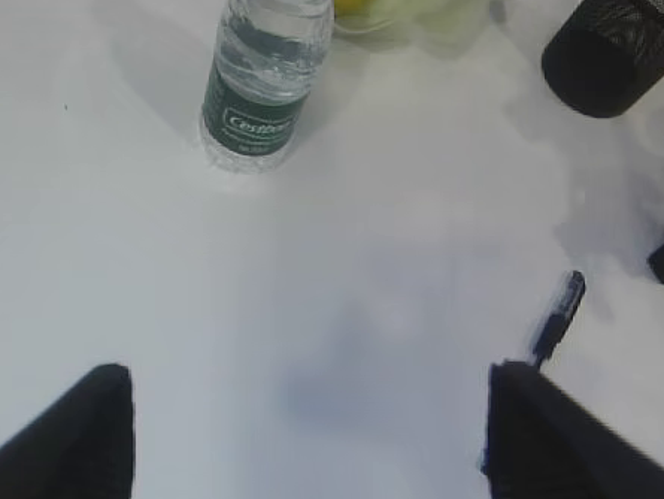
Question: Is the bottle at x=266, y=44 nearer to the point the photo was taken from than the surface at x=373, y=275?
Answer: yes

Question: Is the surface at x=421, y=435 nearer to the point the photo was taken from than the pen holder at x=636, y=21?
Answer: yes

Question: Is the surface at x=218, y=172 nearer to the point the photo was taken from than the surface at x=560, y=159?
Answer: yes

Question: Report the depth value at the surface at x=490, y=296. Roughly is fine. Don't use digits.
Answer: forty-seven centimetres

